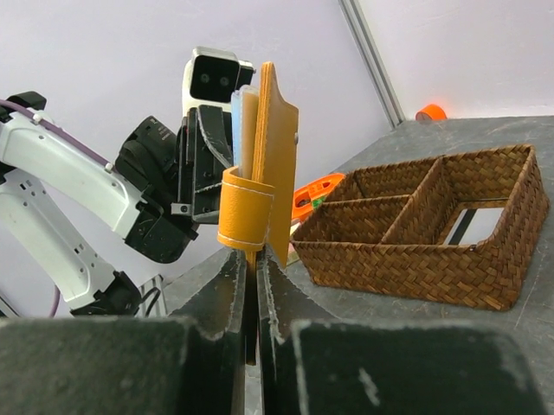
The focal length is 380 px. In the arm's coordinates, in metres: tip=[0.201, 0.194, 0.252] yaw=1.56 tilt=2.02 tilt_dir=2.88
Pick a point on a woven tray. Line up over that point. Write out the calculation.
Woven tray: pixel (468, 278)
Spot straight below the gripper: below the image
Gap right in the image: about 0.120 m
Gap up in the image: about 0.169 m
Image right, in the arm's axes = (cos(yaw), sin(yaw)) = (cos(1.56), sin(1.56)) = (0.011, 1.000)
Image up, in the arm's axes = (-sin(yaw), cos(yaw)) = (-1.000, 0.011)
Move = gap right * image right + gap up * image up = 0.120 * (0.011, 1.000) + 0.169 * (-1.000, 0.011) = (-0.168, 0.122) m
New position = tip + move = (0.201, 0.194) + (-0.168, 0.122) = (0.033, 0.316) m
Length of the move = sqrt((-0.168)^2 + 0.122^2) = 0.208 m
Already lined up (within 0.02 m)? 0.208 >= 0.02, so no
